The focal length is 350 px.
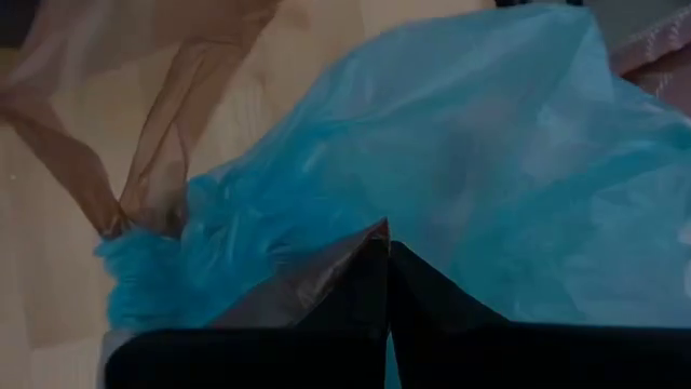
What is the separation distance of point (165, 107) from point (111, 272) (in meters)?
0.12

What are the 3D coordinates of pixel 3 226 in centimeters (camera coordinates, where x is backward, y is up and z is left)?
(-22.2, -1.9, 21.9)

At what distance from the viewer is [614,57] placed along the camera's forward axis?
78.9cm

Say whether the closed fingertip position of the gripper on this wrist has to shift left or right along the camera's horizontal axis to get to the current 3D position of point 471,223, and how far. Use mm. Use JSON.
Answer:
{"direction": "right", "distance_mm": 74}

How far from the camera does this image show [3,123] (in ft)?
0.74

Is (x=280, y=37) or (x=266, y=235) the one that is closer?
(x=266, y=235)

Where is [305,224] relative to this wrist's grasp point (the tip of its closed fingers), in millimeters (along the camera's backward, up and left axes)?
(-120, 1, 38)

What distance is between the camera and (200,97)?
0.25 metres

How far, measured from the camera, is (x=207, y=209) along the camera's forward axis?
237 millimetres

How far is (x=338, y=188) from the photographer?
23.7cm

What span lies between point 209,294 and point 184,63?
165mm

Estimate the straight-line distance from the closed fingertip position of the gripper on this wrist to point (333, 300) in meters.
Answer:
0.04

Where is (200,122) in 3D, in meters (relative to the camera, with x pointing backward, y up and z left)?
(-0.252, 0.053, 0.106)

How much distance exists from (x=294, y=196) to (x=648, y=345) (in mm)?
210

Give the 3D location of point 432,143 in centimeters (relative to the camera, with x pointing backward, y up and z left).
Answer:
(-24.6, 3.8, -5.9)

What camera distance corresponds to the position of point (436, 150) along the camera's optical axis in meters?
0.25

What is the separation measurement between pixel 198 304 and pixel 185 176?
0.09 meters

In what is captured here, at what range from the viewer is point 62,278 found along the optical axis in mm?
225

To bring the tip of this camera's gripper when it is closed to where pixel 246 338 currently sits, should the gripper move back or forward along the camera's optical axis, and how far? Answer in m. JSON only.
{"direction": "back", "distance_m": 0.073}

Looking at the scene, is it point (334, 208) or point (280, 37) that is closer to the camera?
point (334, 208)

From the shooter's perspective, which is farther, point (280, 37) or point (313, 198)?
point (280, 37)

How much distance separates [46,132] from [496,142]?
304 mm

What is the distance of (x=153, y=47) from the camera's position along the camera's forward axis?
0.823ft

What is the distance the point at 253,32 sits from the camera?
0.873 ft

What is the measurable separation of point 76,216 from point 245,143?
4.74 inches
